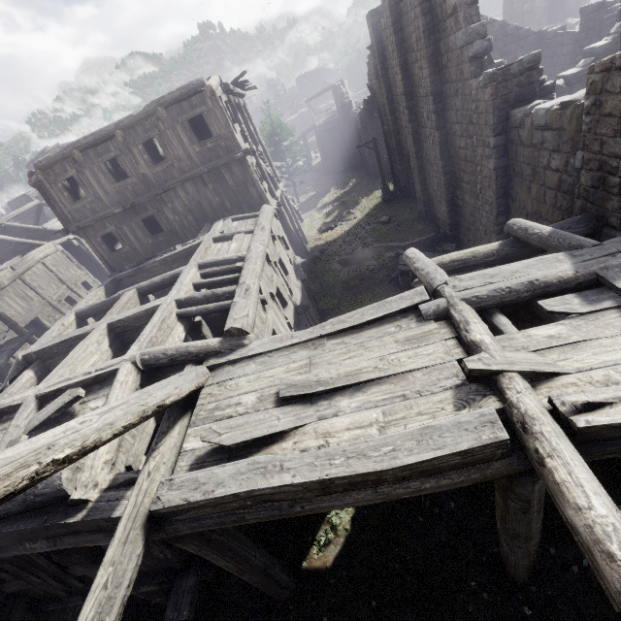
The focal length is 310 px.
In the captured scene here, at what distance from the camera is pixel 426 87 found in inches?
525

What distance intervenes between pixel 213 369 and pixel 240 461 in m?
2.36

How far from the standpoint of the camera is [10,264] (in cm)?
2383

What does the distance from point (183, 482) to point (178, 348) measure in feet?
9.04

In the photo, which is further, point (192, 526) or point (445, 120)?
point (445, 120)

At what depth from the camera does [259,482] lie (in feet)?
12.0

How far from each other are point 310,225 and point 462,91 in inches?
639

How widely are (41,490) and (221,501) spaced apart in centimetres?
275

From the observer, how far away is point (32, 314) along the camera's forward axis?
21.8m

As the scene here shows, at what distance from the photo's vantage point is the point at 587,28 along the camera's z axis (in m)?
15.8

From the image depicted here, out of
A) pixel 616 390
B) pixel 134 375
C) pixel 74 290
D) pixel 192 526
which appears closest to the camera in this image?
pixel 616 390

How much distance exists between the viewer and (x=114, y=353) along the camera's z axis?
27.1 ft

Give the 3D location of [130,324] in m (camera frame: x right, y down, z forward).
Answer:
(-4.86, 0.38, 8.38)

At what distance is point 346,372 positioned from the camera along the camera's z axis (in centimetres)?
459

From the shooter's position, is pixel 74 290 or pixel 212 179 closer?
pixel 212 179

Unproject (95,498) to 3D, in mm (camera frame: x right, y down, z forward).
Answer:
(-3058, 2671, 4418)

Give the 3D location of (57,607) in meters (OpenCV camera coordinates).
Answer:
(-5.05, 5.95, 6.21)

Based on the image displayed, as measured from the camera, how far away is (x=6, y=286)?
20.9 m

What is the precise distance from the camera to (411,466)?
3.28 m

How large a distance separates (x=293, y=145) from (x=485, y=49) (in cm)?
2227

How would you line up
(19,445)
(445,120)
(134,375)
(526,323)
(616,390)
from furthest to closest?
1. (445,120)
2. (134,375)
3. (526,323)
4. (616,390)
5. (19,445)

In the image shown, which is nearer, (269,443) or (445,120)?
(269,443)

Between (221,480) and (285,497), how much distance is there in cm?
83
